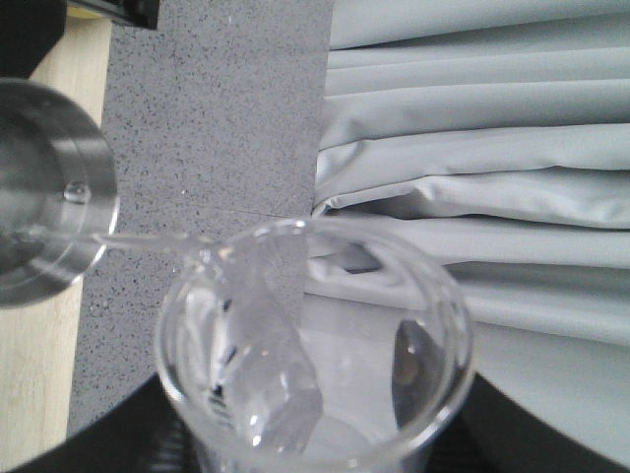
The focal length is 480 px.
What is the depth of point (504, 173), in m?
0.470
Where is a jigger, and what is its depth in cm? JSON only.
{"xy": [57, 176], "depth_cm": 12.0}
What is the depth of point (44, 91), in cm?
10.3
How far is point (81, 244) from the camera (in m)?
0.119
